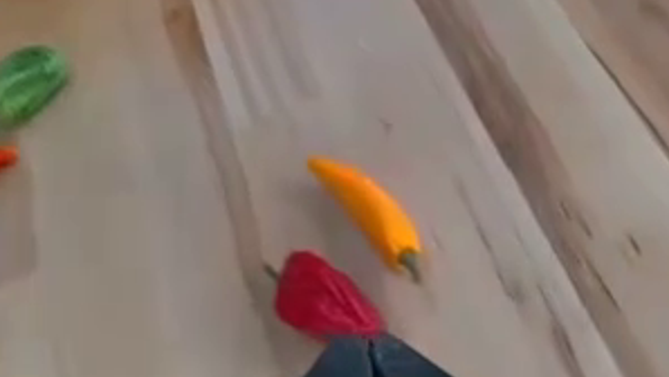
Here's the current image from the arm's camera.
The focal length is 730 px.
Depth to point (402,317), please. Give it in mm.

232mm.

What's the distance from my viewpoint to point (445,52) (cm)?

28.0cm.

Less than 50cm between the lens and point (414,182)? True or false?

True.

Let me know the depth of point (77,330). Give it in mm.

270mm.

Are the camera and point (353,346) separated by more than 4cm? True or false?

True.

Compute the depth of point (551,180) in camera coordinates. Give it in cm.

24.0cm.

